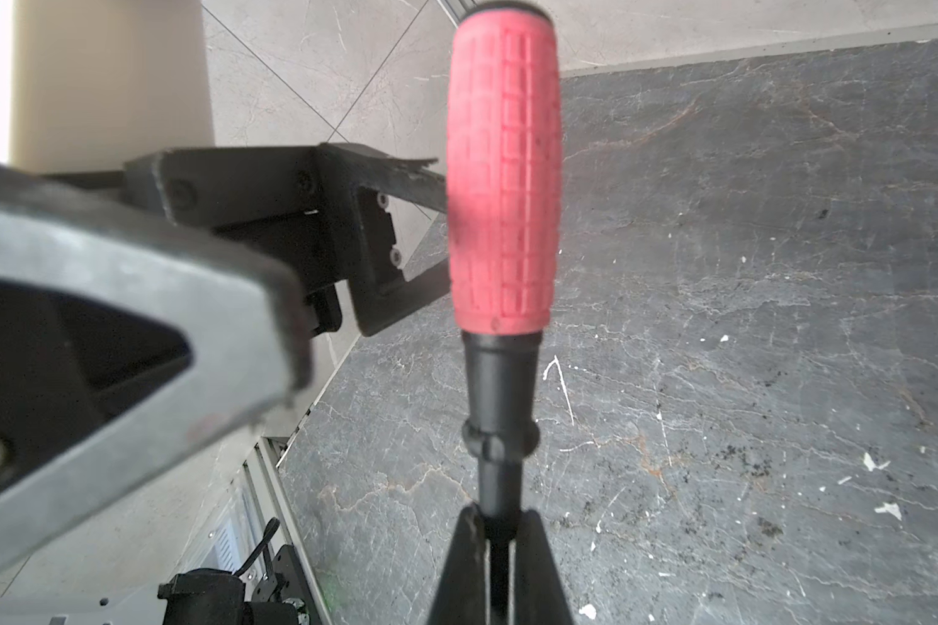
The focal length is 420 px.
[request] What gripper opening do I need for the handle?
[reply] approx. 20mm
